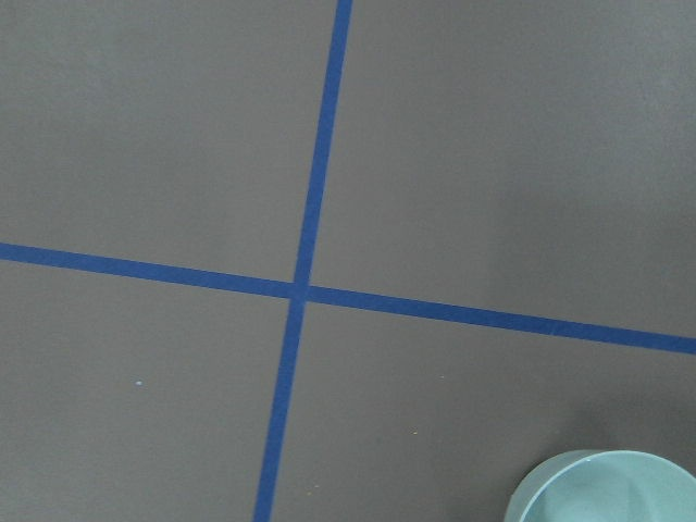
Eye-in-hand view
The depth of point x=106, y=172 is 31.8 cm.
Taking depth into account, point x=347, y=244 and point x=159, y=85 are 15.8 cm apart.
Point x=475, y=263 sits 31.9 cm from the camera.
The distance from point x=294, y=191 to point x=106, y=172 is 11.9 cm.
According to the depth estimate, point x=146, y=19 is 32.8 cm from the camera.
